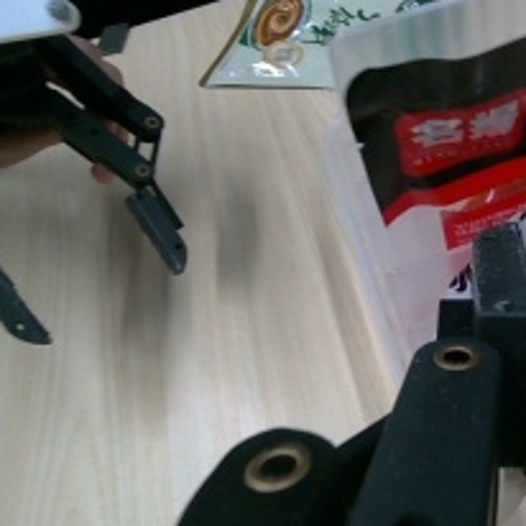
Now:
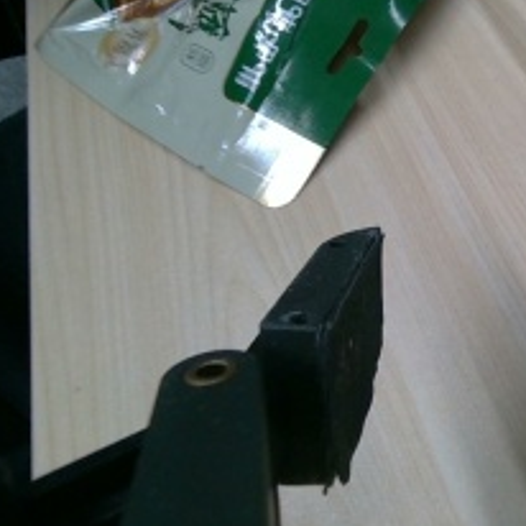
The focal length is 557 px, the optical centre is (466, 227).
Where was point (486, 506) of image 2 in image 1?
out of view
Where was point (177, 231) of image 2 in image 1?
[41, 456]
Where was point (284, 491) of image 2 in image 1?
out of view
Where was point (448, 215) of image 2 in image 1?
hidden
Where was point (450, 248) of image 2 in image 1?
hidden
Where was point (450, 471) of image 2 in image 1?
out of view
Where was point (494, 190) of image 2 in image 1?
hidden
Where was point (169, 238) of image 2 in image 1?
[33, 463]
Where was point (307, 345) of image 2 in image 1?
on the gripper
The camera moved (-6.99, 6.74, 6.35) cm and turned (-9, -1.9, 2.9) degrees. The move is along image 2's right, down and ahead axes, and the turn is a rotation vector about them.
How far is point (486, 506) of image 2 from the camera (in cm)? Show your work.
Same point in image 1: out of view, so can't triangulate
Depth by eye ≈ 13.3 cm
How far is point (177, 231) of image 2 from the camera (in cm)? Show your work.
Same point in image 1: (41, 456)
Lens distortion: too large to triangulate
Depth by eye ≈ 19.2 cm
